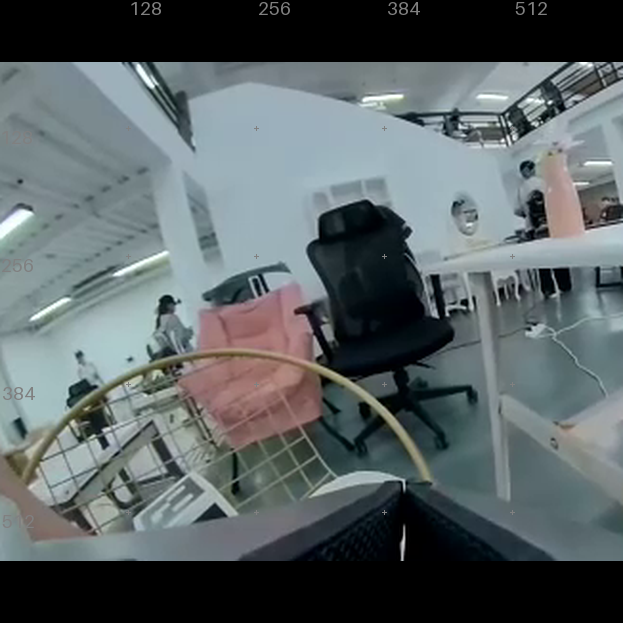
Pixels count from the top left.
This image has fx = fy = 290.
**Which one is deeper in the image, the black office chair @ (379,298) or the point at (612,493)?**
black office chair @ (379,298)

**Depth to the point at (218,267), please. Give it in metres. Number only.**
5.31

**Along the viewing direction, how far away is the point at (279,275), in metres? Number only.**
2.38

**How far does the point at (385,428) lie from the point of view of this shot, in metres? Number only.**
1.38

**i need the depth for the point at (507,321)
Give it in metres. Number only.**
2.27

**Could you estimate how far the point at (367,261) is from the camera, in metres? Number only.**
1.49

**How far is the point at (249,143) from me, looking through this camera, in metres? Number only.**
3.42

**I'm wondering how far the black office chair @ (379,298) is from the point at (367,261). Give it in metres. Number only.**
0.20

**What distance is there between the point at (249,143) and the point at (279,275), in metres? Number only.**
2.10

